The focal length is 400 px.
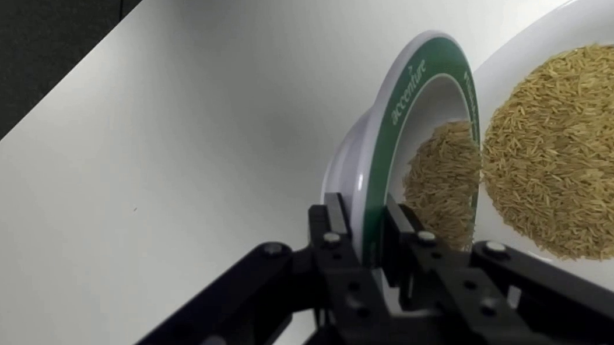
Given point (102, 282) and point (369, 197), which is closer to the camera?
point (369, 197)

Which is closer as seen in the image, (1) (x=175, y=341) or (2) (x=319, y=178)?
(1) (x=175, y=341)

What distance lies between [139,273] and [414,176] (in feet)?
1.470

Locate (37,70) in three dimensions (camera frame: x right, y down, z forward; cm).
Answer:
(-137.7, -52.0, 196.1)

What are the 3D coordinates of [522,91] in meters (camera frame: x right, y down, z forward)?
(0.158, -0.060, 0.306)

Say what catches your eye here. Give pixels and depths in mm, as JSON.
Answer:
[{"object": "bowl", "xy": [395, 105], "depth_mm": 156}]

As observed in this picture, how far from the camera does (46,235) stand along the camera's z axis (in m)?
0.641

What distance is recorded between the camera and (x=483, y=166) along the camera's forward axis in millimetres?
315

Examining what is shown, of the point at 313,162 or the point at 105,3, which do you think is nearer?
the point at 313,162

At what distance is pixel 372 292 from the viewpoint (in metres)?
0.097

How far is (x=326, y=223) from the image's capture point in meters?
0.142

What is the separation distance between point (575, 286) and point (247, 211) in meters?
0.367

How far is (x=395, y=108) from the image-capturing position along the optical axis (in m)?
0.156

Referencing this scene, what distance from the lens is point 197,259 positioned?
0.489 metres

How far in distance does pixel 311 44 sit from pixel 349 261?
321mm

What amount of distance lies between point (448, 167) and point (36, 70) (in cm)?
232.5

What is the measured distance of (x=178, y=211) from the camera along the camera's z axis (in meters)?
0.498

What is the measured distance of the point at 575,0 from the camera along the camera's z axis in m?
0.275
